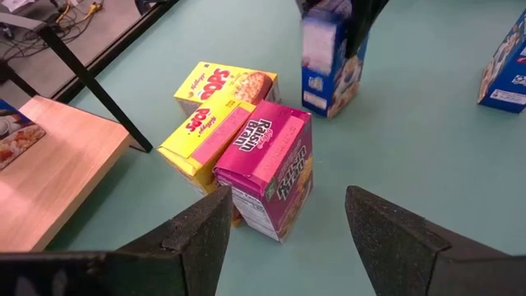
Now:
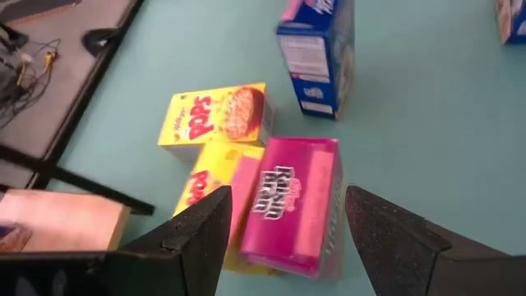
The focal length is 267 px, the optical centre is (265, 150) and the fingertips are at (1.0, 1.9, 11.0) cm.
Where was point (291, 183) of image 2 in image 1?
[266, 131]
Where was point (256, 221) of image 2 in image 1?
[233, 150]
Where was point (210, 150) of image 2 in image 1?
[216, 96]
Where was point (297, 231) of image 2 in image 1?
[260, 162]
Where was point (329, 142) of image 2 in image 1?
[304, 113]
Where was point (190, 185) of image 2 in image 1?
[192, 116]
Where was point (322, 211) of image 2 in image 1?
[282, 154]
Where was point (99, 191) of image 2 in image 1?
[116, 113]
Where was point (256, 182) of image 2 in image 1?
[242, 125]
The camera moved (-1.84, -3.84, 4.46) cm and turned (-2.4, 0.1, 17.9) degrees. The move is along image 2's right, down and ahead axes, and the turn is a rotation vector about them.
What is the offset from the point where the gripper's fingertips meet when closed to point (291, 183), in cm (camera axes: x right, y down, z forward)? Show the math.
In image 1: (266, 131)
Lens distortion: small
With the camera's turn undone = (266, 131) rotated by (2.4, -0.1, -17.9) degrees = (258, 121)
Shift in y = 121 - 183 = -62 px
Pixels from centre = 121 - 150 = -29 px
Depth = (focal length · move down - pixels from centre · move ahead) / shift = (267 · (-3.84) - (-29) · 4.46) / (-62) = (-1025.28 - (-129.34)) / (-62) = -895.94 / (-62) = 14.5 cm
Right of the camera = (x - centre x) · depth / focal length = (291 - 265) · 14.5 / 267 = 1.4 cm
Down from the camera = (y - centre y) · depth / focal length = (183 - 150) · 14.5 / 267 = 1.8 cm
From the fingertips = (right, down, depth) - fingertips = (1.4, 1.8, 14.5) - (1.0, 1.9, 11.0) = (0.4, -0.1, 3.5) cm
Is that point where the fingertips would close? no
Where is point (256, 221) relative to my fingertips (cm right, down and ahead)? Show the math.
In image 1: (233, 150)
Lens distortion: small
With the camera's turn undone = (233, 150) rotated by (2.4, -0.1, -17.9) degrees = (232, 149)
Shift in y = 149 - 221 = -72 px
Pixels from centre = 149 - 150 = -1 px
Depth = (focal length · move down - pixels from centre · move ahead) / shift = (267 · (-3.84) - (-1) · 4.46) / (-72) = (-1025.28 - (-4.46)) / (-72) = -1020.82 / (-72) = 14.2 cm
Right of the camera = (x - centre x) · depth / focal length = (256 - 265) · 14.2 / 267 = -0.5 cm
Down from the camera = (y - centre y) · depth / focal length = (221 - 150) · 14.2 / 267 = 3.8 cm
From the fingertips = (right, down, depth) - fingertips = (-0.5, 3.8, 14.2) - (1.0, 1.9, 11.0) = (-1.5, 1.9, 3.2) cm
Is that point where the fingertips would close? no
